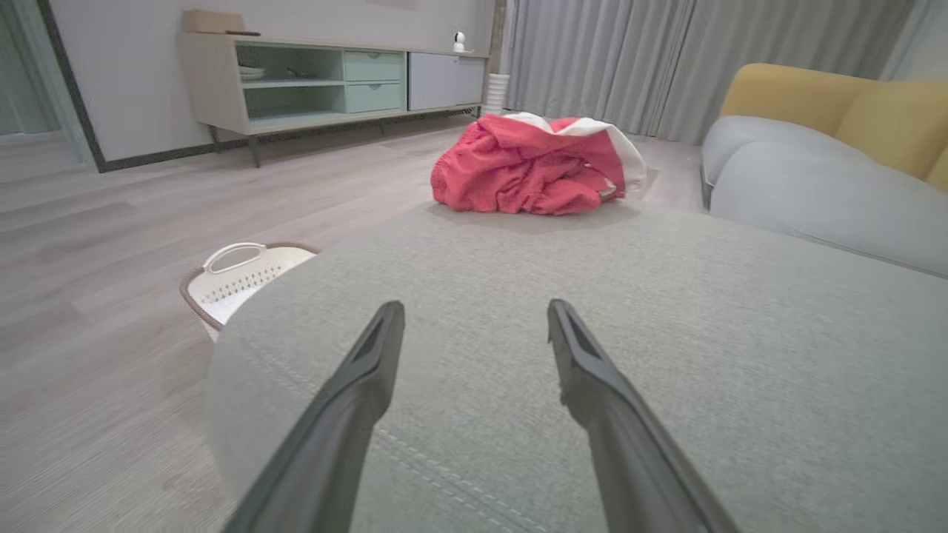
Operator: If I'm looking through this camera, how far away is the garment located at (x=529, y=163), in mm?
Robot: That's 398 mm.
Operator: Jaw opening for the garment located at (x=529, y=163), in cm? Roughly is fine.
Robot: roughly 9 cm
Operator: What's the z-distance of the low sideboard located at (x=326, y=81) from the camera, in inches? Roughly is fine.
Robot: That's 69 in.
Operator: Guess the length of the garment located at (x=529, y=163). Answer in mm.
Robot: Estimated 215 mm.
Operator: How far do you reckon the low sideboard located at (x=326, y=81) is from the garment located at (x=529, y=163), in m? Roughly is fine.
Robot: It comes to 1.80 m.
